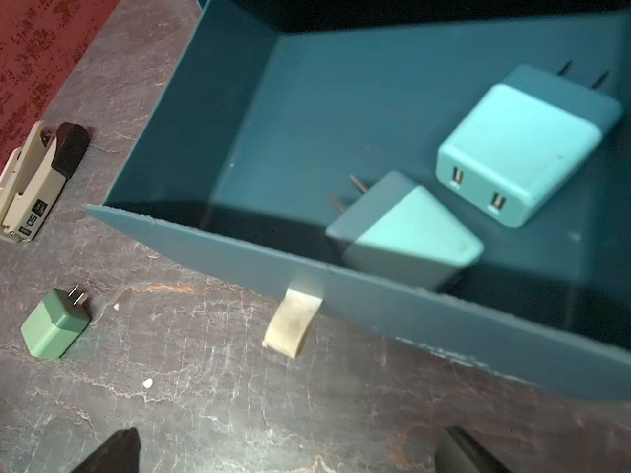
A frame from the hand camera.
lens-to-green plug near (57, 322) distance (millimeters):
278
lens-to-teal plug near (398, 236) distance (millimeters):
123
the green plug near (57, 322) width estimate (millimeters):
44
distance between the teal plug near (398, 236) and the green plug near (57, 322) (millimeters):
290
